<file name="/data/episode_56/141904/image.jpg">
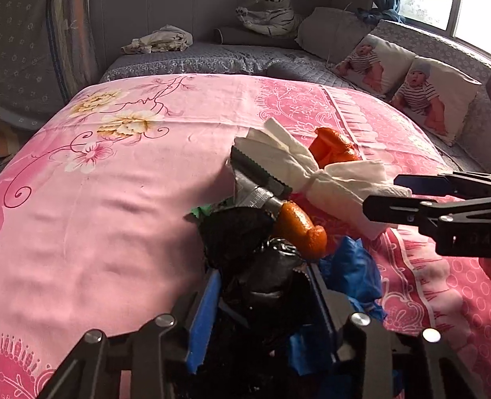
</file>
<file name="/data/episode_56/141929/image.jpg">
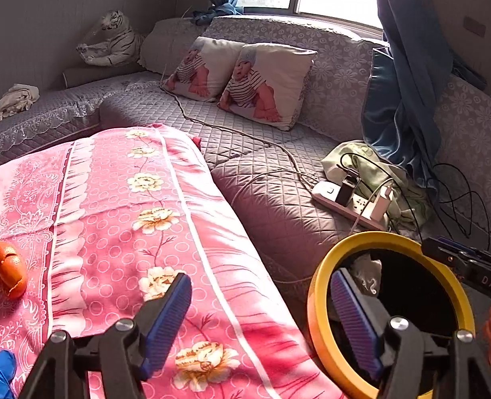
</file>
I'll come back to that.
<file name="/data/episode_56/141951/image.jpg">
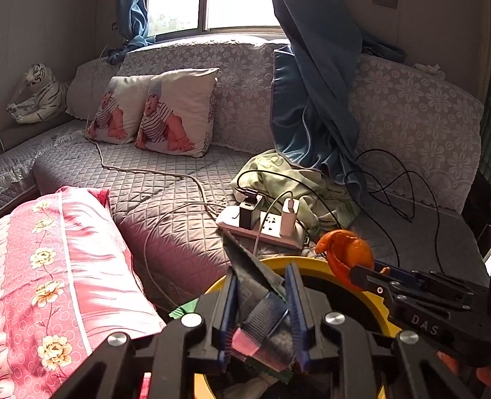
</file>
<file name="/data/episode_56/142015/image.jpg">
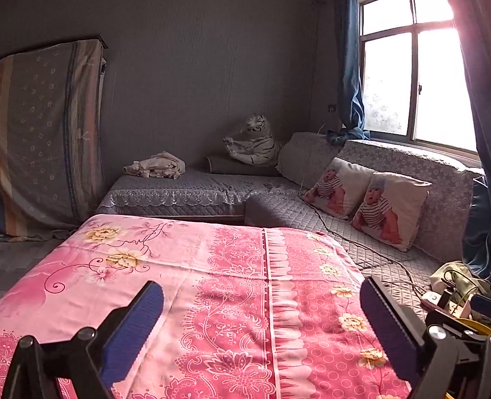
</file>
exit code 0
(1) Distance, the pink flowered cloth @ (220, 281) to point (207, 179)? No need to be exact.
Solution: From the pink flowered cloth @ (220, 281) to point (207, 179) it is 158 centimetres.
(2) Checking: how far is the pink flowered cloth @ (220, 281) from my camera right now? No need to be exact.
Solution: Looking through the camera, the pink flowered cloth @ (220, 281) is about 45 centimetres away.
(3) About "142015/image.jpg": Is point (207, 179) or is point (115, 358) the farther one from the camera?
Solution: Between point (207, 179) and point (115, 358), the object deeper in the scene is point (207, 179).
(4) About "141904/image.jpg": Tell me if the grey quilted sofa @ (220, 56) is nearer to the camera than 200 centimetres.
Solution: yes
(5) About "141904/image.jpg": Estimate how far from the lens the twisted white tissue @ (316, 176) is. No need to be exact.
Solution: The camera sees the twisted white tissue @ (316, 176) at a depth of 20 centimetres.
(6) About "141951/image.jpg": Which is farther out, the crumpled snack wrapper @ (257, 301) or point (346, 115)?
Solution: Of the crumpled snack wrapper @ (257, 301) and point (346, 115), the one with the larger depth is point (346, 115).
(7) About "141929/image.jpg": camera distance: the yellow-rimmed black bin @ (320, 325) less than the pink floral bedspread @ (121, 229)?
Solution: yes
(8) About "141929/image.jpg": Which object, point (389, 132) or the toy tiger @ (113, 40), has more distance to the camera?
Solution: Given point (389, 132) and the toy tiger @ (113, 40), the farther one from the lens is the toy tiger @ (113, 40).
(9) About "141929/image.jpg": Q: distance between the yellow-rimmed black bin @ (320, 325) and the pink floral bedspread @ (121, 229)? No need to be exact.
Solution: The straight-line distance between the yellow-rimmed black bin @ (320, 325) and the pink floral bedspread @ (121, 229) is 24 centimetres.
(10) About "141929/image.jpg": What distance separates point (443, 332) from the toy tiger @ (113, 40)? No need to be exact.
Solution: The segment joining point (443, 332) and the toy tiger @ (113, 40) has a length of 246 centimetres.
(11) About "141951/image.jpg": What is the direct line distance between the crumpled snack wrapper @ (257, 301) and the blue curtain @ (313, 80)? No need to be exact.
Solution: As the crow flies, the crumpled snack wrapper @ (257, 301) to the blue curtain @ (313, 80) is 78 centimetres.
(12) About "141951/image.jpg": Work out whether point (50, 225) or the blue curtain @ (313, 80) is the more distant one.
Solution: Of point (50, 225) and the blue curtain @ (313, 80), the more distant from the viewpoint is the blue curtain @ (313, 80).
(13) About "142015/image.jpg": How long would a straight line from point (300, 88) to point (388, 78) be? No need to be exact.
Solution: Point (300, 88) and point (388, 78) are 107 centimetres apart.
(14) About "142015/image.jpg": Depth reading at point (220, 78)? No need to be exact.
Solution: Relative to the camera, point (220, 78) sits at a depth of 230 centimetres.
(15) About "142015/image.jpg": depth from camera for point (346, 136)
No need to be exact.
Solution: From the look of it, point (346, 136) is 182 centimetres from the camera.
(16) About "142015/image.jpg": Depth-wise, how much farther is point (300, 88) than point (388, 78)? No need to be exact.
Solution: Relative to the camera, point (300, 88) is deeper than point (388, 78) by 83 centimetres.
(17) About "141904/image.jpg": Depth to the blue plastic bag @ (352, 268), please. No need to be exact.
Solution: Relative to the camera, the blue plastic bag @ (352, 268) sits at a depth of 12 centimetres.
